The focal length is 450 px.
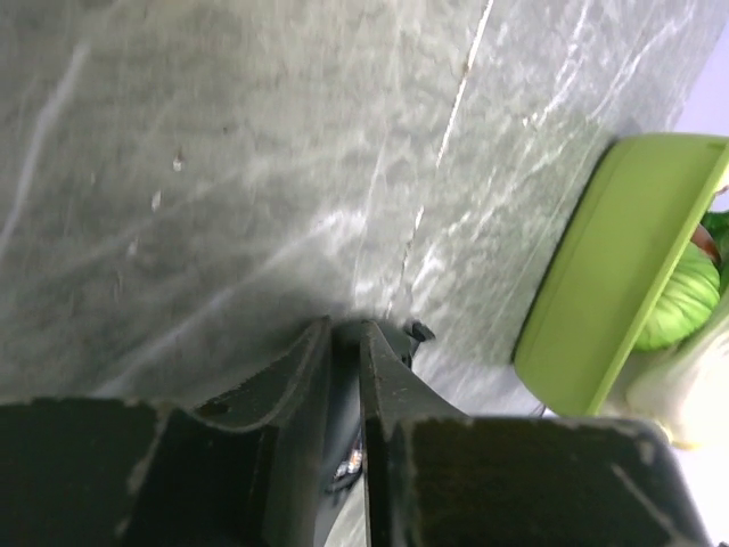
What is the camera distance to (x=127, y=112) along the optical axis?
0.256ft

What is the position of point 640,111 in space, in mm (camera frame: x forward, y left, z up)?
(395, -249, 148)

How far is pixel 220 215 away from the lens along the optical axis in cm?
10.3

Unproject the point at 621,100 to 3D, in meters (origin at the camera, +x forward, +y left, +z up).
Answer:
(0.329, -0.193, 0.131)

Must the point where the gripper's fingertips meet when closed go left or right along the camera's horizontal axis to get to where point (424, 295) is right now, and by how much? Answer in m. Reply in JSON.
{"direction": "right", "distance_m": 0.034}

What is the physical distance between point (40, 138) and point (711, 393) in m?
0.39

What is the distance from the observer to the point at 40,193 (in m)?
0.07

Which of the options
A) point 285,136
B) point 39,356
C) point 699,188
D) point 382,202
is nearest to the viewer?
point 39,356

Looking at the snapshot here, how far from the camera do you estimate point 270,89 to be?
98 millimetres

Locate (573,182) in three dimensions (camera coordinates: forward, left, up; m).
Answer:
(0.322, -0.153, 0.068)

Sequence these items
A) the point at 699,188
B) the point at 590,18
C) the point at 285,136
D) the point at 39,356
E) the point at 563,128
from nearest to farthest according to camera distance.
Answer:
the point at 39,356, the point at 285,136, the point at 590,18, the point at 563,128, the point at 699,188

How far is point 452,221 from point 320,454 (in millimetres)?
116

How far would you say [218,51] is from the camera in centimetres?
8.6

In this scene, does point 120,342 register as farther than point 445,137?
No

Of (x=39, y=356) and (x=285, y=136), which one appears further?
(x=285, y=136)

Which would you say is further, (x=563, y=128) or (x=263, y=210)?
(x=563, y=128)

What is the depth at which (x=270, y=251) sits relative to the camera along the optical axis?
12.0 centimetres

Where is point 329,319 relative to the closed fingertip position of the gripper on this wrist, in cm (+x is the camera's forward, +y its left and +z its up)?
(-0.2, 0.5, 0.3)

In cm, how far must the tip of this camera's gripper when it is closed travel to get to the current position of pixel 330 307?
0.9

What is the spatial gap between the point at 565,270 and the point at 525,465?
0.35m

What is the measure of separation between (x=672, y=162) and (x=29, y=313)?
1.218ft

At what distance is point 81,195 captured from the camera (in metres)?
0.08

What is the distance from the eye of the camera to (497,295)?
29.2 cm

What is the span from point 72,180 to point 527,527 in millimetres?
84

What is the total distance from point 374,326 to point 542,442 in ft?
0.34

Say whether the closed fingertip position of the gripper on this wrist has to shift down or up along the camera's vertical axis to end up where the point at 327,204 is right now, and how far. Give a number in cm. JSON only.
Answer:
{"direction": "up", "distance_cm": 3.8}

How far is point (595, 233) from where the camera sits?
1.109 ft
